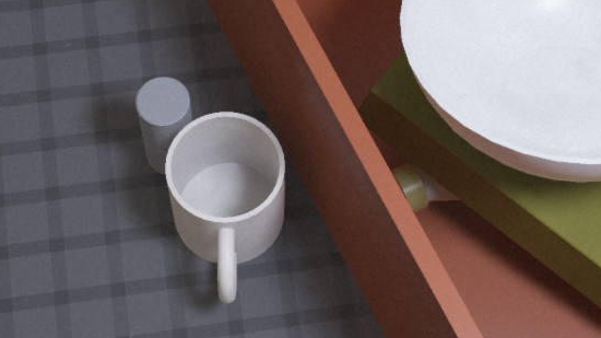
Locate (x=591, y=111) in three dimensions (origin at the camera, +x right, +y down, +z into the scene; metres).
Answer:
(0.165, -0.033, 0.809)

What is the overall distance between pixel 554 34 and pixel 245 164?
0.214 metres

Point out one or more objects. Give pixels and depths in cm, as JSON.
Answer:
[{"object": "bowl", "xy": [579, 38], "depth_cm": 84.0}, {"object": "cylinder", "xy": [162, 116], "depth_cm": 84.6}, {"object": "mug", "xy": [226, 185], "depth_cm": 91.3}]

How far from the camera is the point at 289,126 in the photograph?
0.884m

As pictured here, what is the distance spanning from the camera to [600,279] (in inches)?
32.19

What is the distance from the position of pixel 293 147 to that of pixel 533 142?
169 millimetres

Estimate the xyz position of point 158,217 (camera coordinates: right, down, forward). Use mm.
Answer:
(-89, 30, 909)

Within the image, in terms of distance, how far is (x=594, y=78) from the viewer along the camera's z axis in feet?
2.701

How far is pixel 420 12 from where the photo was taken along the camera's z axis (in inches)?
31.41

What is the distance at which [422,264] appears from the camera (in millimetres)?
721

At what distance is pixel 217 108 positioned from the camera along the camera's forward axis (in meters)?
0.937

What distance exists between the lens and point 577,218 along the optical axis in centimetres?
81.3

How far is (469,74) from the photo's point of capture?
820 mm
